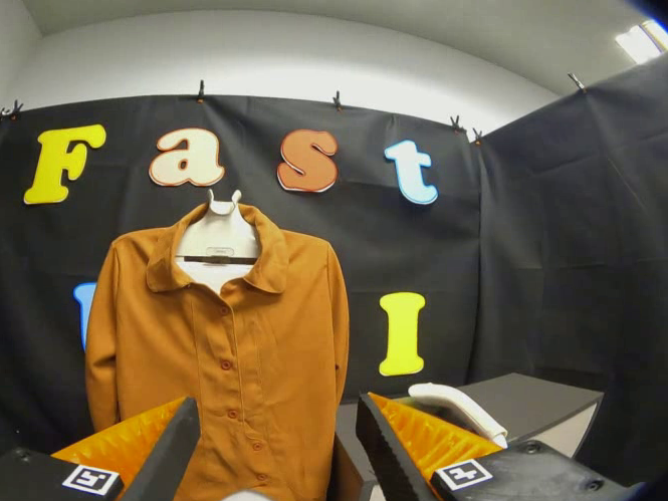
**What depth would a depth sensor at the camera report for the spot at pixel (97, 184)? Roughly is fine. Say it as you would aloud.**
Seventy-six centimetres

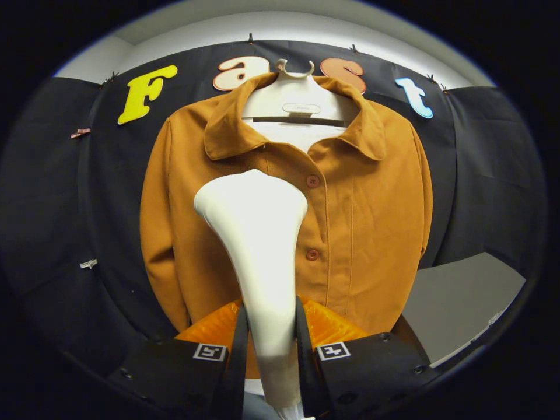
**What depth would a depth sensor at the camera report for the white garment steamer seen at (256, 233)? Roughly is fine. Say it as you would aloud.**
Twelve centimetres

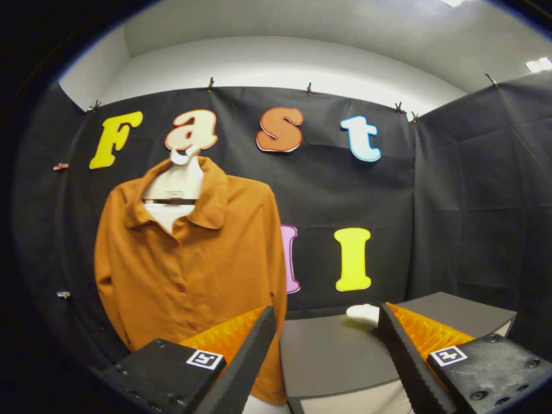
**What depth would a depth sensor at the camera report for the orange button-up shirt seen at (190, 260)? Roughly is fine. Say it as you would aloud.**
Thirty-seven centimetres

